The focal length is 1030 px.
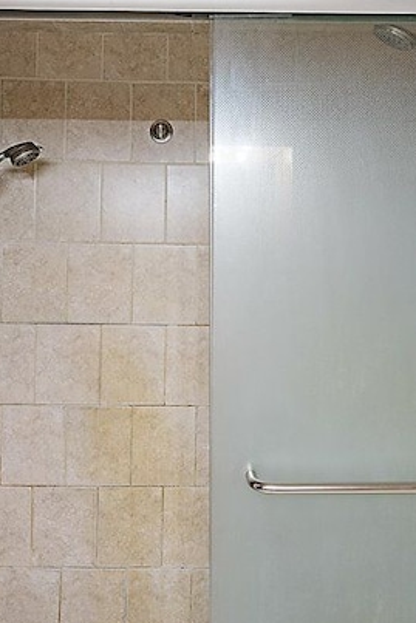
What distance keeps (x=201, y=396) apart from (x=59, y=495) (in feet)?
1.66

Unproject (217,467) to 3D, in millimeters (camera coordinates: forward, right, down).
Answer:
(1858, 17, 276)

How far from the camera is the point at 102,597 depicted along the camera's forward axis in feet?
10.1

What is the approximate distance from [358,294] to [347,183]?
0.66 ft

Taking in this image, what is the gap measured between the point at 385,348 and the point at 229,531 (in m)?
0.43

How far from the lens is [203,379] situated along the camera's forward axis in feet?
9.90

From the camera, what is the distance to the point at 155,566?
307cm

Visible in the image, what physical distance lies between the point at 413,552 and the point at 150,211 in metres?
1.43

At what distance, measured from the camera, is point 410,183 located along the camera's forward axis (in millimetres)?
1827

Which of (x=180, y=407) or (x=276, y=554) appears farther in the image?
(x=180, y=407)

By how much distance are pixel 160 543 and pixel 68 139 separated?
1.20 meters

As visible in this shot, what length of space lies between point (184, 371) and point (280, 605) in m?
1.21

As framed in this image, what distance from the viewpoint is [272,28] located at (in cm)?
179

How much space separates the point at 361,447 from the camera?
185cm

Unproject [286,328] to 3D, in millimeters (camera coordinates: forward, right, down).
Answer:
(1837, 140, 29)

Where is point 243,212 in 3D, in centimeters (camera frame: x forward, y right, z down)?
(182, 6, -18)

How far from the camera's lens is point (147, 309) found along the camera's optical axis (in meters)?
3.00

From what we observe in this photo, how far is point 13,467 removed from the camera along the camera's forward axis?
305 centimetres

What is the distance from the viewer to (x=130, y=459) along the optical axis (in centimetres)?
304

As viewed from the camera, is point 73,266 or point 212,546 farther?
point 73,266
